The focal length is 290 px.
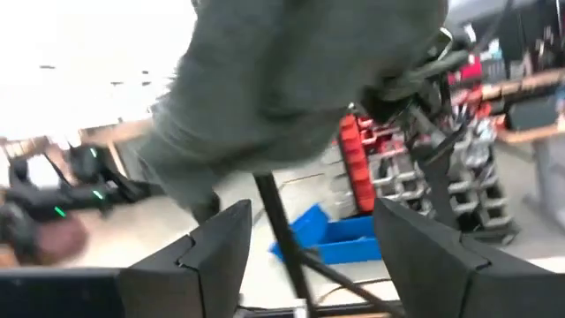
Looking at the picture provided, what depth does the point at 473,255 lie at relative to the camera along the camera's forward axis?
62 mm

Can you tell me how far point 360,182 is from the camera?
9.027ft

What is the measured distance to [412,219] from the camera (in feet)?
0.272

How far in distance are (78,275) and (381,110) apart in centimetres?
28.7

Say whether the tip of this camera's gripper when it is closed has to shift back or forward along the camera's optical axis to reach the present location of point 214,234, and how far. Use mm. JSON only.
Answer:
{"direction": "back", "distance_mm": 36}

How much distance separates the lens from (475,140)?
1968mm

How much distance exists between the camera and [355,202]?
9.349 ft

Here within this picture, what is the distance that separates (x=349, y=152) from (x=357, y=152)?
0.078 meters

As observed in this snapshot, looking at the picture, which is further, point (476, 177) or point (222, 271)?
point (476, 177)

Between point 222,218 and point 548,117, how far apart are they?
252.5 centimetres

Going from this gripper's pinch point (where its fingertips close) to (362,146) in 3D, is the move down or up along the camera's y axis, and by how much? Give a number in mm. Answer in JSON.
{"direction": "up", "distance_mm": 152}

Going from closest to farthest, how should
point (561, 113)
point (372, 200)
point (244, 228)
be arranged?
1. point (244, 228)
2. point (561, 113)
3. point (372, 200)

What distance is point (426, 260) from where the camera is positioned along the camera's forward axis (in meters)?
0.072

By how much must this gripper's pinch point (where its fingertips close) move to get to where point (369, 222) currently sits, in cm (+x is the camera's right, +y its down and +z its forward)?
(76.2, 52.8, 243.6)

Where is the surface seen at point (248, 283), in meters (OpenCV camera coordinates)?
(-0.330, 1.151, 2.678)

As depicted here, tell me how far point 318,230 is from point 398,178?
0.846 meters

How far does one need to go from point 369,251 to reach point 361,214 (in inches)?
23.32

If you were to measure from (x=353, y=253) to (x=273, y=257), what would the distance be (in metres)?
0.977

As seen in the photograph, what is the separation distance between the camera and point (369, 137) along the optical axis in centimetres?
235.3

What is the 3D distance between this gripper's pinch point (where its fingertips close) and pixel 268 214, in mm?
572

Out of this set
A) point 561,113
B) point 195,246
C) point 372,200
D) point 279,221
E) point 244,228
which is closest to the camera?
point 195,246

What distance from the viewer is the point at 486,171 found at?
201.3cm

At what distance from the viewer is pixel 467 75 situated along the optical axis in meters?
1.958

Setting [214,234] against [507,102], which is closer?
[214,234]

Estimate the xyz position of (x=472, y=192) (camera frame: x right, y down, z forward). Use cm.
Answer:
(139.9, 22.8, 208.1)

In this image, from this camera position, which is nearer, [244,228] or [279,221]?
[244,228]

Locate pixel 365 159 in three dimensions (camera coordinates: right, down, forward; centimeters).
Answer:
(76.6, -1.7, 263.7)
